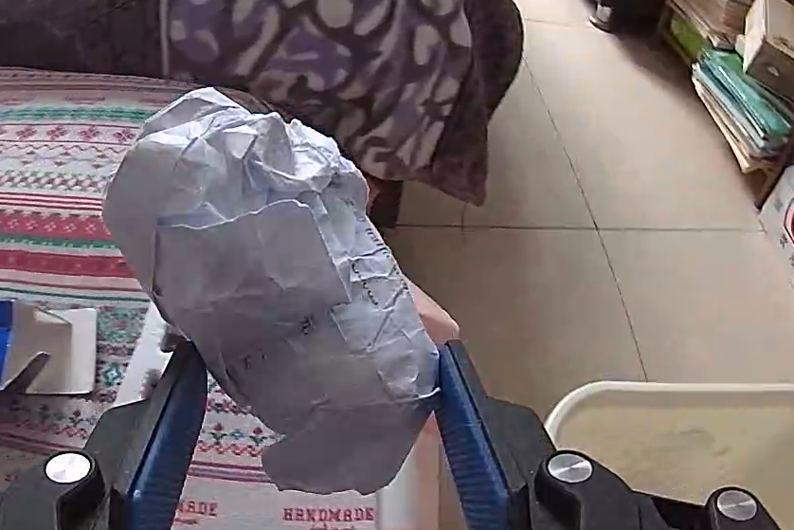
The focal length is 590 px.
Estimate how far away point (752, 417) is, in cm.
28.0
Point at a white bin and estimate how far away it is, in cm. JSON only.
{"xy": [683, 444], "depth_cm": 30.9}
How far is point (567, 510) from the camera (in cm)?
6.6
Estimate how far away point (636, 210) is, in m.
0.74
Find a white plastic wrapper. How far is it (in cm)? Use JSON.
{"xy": [236, 212], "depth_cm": 10.4}
